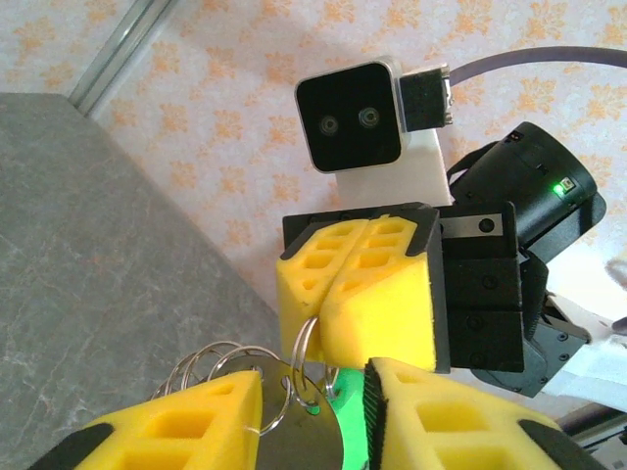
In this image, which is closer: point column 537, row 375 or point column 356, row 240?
point column 356, row 240

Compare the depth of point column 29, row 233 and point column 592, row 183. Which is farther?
point column 29, row 233

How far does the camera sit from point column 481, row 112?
574 millimetres

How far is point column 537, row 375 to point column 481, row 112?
444 millimetres

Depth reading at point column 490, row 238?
161 millimetres

